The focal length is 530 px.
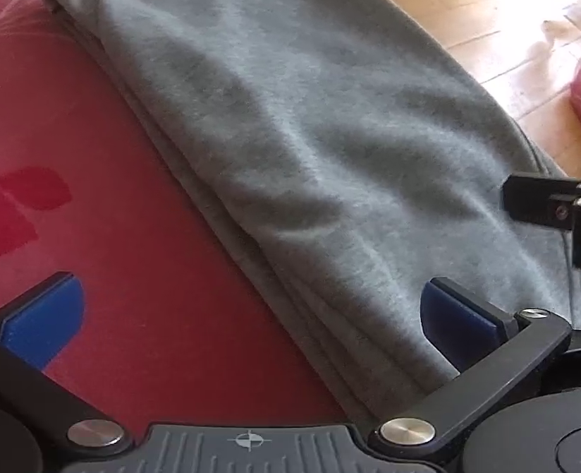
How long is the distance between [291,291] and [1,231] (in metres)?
0.15

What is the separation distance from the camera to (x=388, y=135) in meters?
0.30

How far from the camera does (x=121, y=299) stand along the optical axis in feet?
0.83

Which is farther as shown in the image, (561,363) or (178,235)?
(178,235)

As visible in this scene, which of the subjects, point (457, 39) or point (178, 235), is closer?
point (178, 235)

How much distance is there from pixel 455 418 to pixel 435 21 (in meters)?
1.39

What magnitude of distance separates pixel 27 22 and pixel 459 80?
1.019ft

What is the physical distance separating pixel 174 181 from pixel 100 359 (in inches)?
4.31

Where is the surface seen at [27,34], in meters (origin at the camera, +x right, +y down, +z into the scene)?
(-0.181, -0.134, 0.313)

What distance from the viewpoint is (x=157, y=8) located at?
1.033 feet

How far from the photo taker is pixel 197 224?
0.926 feet

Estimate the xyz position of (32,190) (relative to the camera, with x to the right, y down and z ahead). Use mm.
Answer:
(-141, -22, 266)

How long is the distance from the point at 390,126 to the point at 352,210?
79mm

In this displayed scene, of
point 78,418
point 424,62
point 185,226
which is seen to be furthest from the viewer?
point 424,62

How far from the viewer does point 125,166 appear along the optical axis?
0.29m

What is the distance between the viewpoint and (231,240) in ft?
0.89

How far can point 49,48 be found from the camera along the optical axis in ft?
1.03

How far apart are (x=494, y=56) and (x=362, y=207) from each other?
1210 millimetres

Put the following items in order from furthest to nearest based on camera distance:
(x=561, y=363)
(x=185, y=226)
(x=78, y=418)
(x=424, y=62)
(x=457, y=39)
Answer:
(x=457, y=39) > (x=424, y=62) > (x=185, y=226) > (x=561, y=363) > (x=78, y=418)

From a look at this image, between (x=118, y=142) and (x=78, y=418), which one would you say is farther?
(x=118, y=142)

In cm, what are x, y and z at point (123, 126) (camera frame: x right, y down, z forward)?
(-9.9, -6.4, 30.0)

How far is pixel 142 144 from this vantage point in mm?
297

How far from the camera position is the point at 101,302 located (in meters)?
0.25
